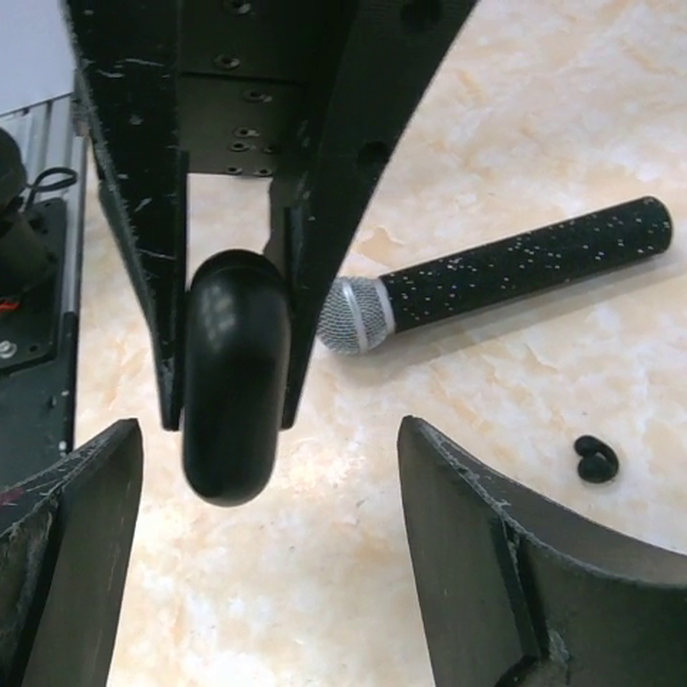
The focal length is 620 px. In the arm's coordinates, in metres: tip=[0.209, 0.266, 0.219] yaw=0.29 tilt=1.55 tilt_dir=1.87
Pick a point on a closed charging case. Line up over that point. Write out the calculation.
Closed charging case: pixel (229, 378)
Spot straight below the gripper: (271, 433)
Gap right in the picture ≈ -0.005 m
Gap up in the picture ≈ 0.004 m
Picture right, in the arm's axes = (cos(yaw), sin(yaw)) = (cos(0.29), sin(0.29)) = (0.958, 0.286)
Picture up, in the arm's axes = (-sin(yaw), cos(yaw)) = (-0.286, 0.958)
Move = gap right × picture right + gap up × picture up = -0.005 × (0.958, 0.286) + 0.004 × (-0.286, 0.958) = (-0.006, 0.002) m
Goal = tip + move = (0.209, 0.266) + (-0.006, 0.002) = (0.203, 0.268) m
Length of the move = √((-0.006)² + 0.002²) = 0.006 m
Lined up before moving (within 0.02 m)? 0.006 < 0.02, so yes
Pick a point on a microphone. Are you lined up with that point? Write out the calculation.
Microphone: pixel (498, 274)
Spot straight below the gripper: (271, 433)
Gap right in the picture ≈ 0.109 m
Gap up in the picture ≈ 0.203 m
Picture right, in the arm's axes = (cos(yaw), sin(yaw)) = (cos(0.29), sin(0.29)) = (0.958, 0.286)
Picture up, in the arm's axes = (-sin(yaw), cos(yaw)) = (-0.286, 0.958)
Move = gap right × picture right + gap up × picture up = 0.109 × (0.958, 0.286) + 0.203 × (-0.286, 0.958) = (0.046, 0.226) m
Goal = tip + move = (0.209, 0.266) + (0.046, 0.226) = (0.255, 0.492) m
Length of the move = √(0.046² + 0.226²) = 0.231 m
Lined up (within 0.02 m)? 0.231 ≥ 0.02, so no
